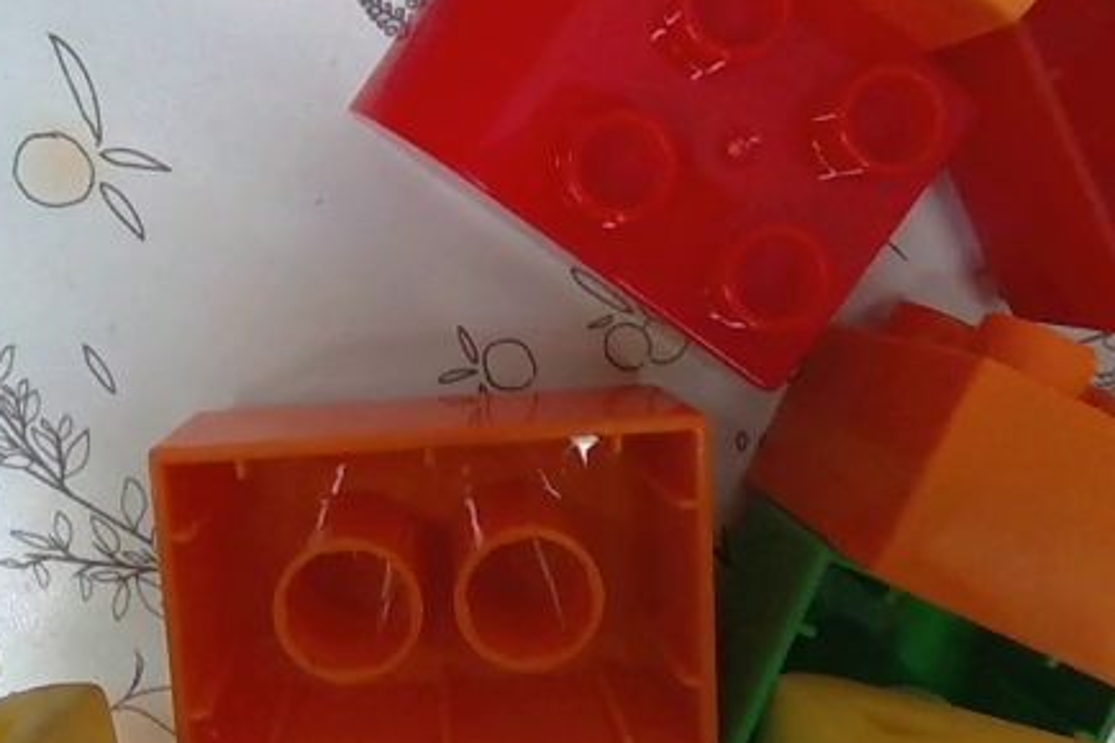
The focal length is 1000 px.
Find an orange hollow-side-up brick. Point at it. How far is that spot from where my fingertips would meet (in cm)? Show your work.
Where the fingertips would meet: at (438, 726), depth ≈ 9.3 cm
Orange hollow-side-up brick: at (442, 616), depth ≈ 9.6 cm
Forward = object depth - fingertip depth = 9.6 - 9.3 = 0.3 cm
Right of the fingertips ≈ 0.0 cm
Down from the fingertips ≈ -1.0 cm
Total distance = √(forward² + right² + down²) = √(0.3² + 0.0² + (-1.0)²) = 1.0 cm
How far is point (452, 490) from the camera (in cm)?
9.8
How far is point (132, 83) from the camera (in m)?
0.10
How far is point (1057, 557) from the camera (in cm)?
7.7
